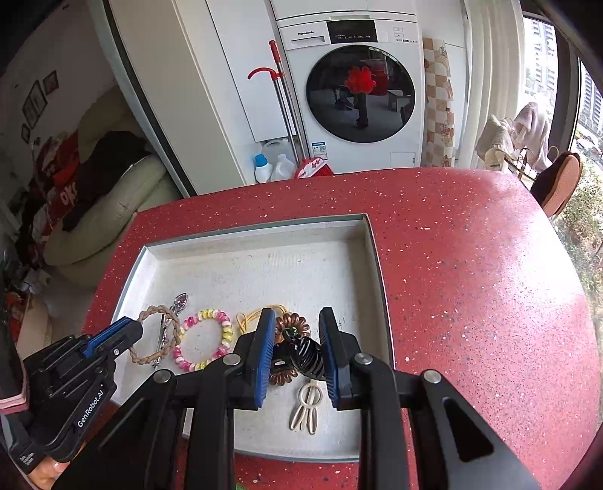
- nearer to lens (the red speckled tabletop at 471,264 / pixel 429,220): the red speckled tabletop at 471,264
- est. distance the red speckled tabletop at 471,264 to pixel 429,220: 0.074 meters
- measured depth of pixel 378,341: 0.171 meters
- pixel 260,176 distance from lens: 1.073 meters
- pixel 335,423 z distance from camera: 0.142 meters
